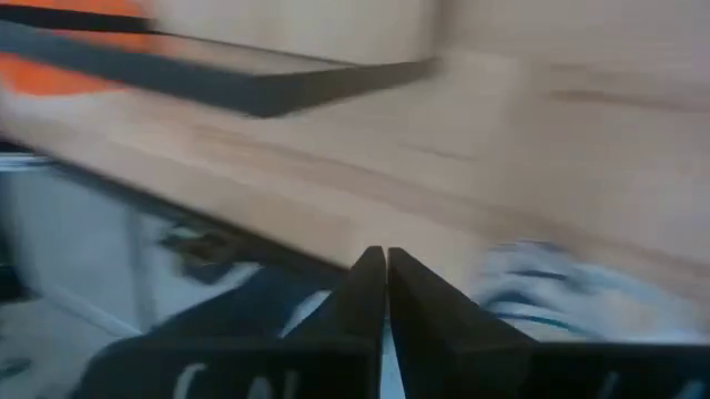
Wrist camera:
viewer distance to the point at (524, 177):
0.242 metres
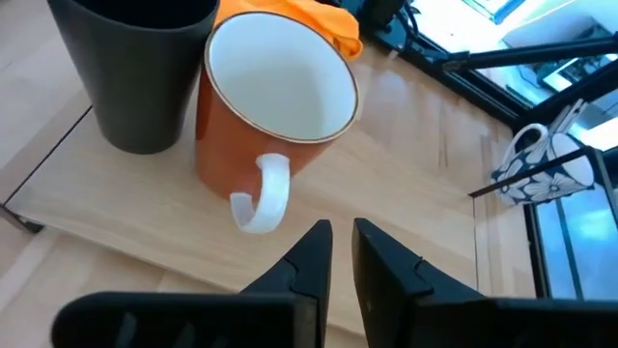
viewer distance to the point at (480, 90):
0.593 metres
